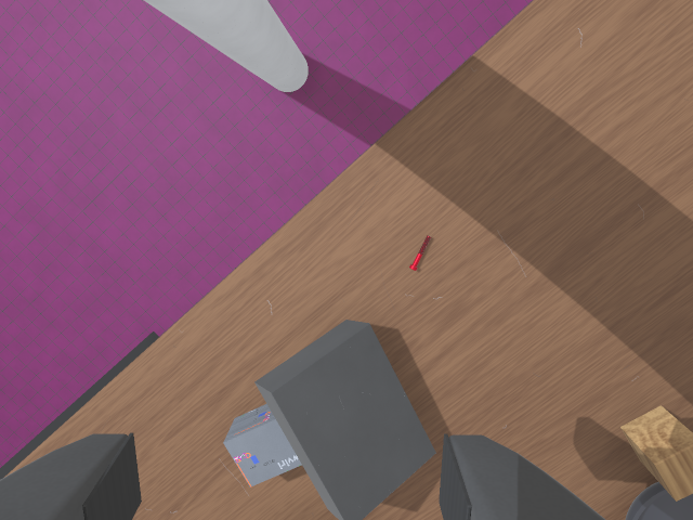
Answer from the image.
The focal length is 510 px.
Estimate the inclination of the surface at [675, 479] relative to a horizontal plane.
0°
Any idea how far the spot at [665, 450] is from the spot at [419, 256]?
23.4 centimeters
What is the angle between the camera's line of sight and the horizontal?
77°
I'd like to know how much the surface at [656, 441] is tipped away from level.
90°
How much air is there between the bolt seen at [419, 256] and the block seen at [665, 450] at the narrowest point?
22.0 centimeters
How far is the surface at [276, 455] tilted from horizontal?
0°
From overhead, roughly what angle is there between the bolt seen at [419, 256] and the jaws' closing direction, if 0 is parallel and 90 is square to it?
66°
